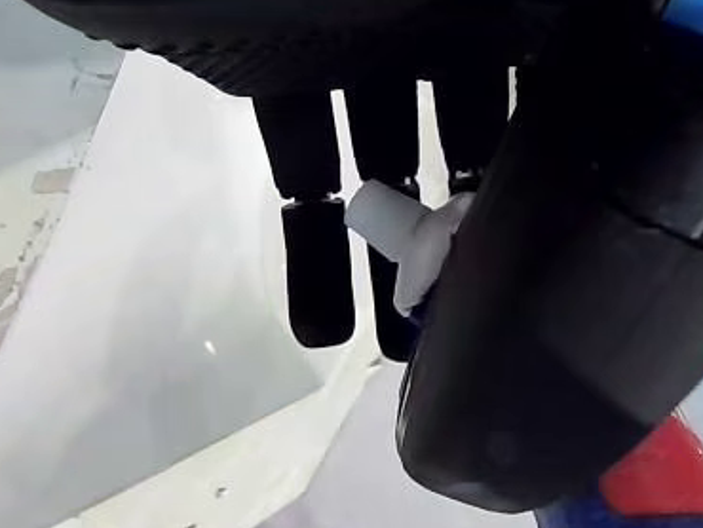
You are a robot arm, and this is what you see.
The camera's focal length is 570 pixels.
Which one is less deep in the scene, pixel (14, 209) or pixel (149, 37)?
1) pixel (149, 37)
2) pixel (14, 209)

1) pixel (149, 37)

Quick one: depth of pixel (519, 399)?
1) 14 cm
2) 7 cm

2) 7 cm

Estimate the distance between the camera and pixel (78, 16).
1) 6 cm
2) 3 cm

1) 6 cm

What's the range from the camera to pixel (455, 339)?
1) 4 cm
2) 2 cm
3) 7 cm

3) 7 cm

